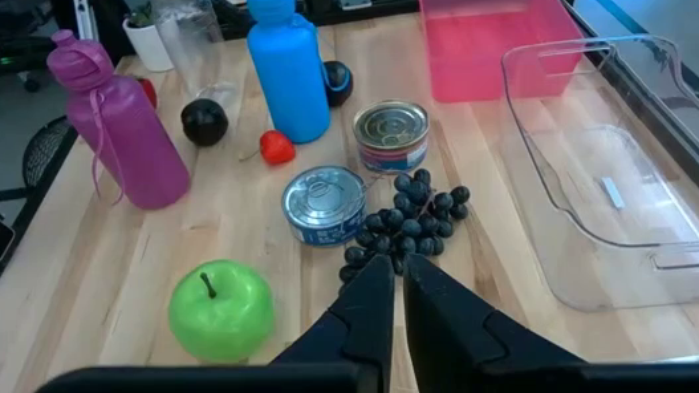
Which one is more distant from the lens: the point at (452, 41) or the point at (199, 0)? point at (452, 41)
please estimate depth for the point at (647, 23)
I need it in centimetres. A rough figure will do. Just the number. 226
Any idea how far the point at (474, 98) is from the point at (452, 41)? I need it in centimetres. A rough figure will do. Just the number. 16
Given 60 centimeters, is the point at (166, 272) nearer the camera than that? yep
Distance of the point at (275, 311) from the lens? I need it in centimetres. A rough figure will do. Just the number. 39
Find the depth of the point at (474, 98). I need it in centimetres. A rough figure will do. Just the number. 55
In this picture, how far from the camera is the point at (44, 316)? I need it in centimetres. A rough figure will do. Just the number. 42
